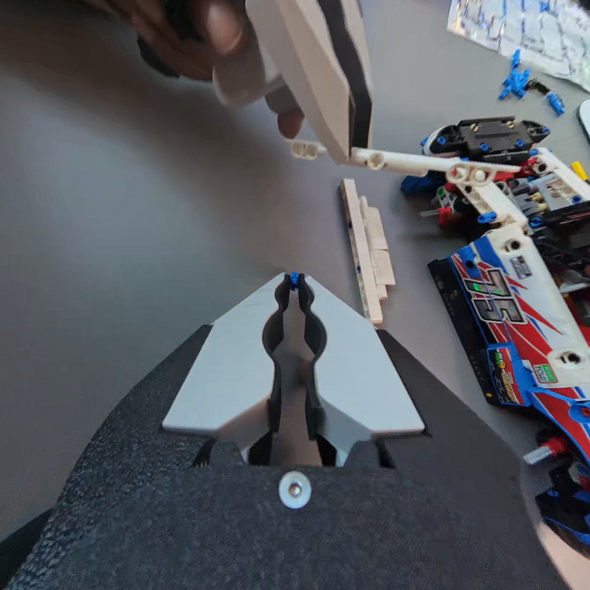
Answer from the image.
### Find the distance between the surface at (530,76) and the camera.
The surface at (530,76) sits about 0.281 metres away.

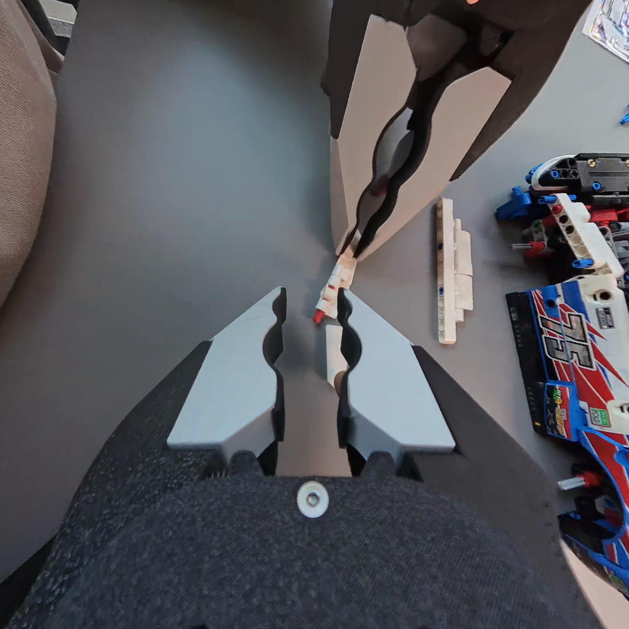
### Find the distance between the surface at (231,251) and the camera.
The surface at (231,251) sits about 0.164 metres away.

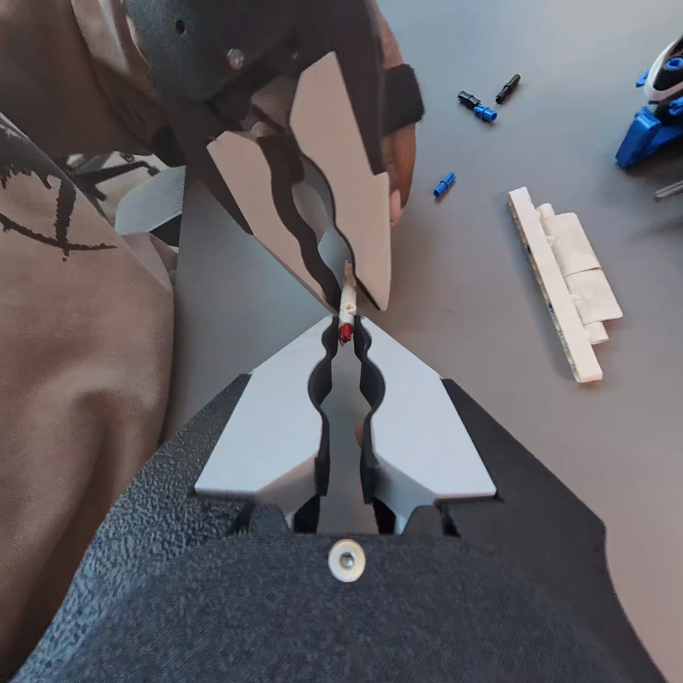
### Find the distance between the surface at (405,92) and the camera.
The surface at (405,92) sits about 0.125 metres away.

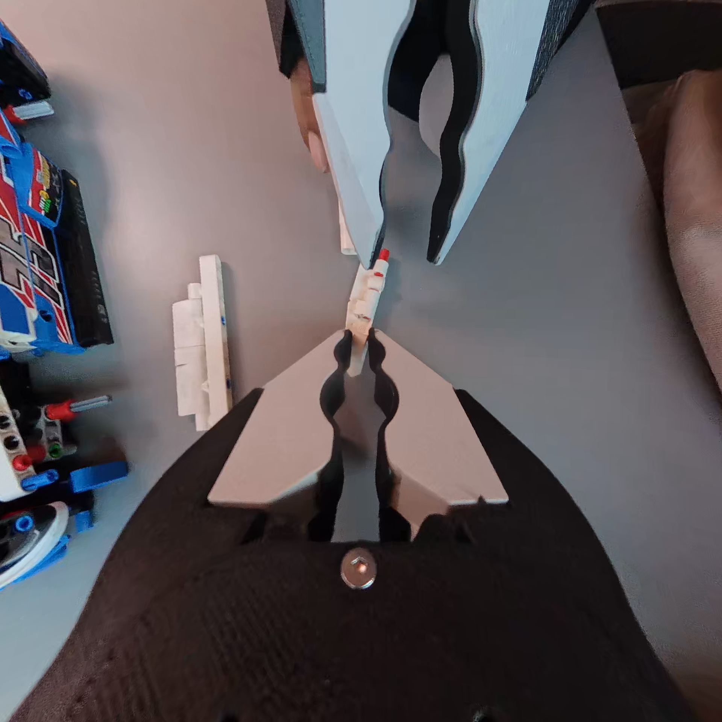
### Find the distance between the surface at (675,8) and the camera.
The surface at (675,8) sits about 0.285 metres away.

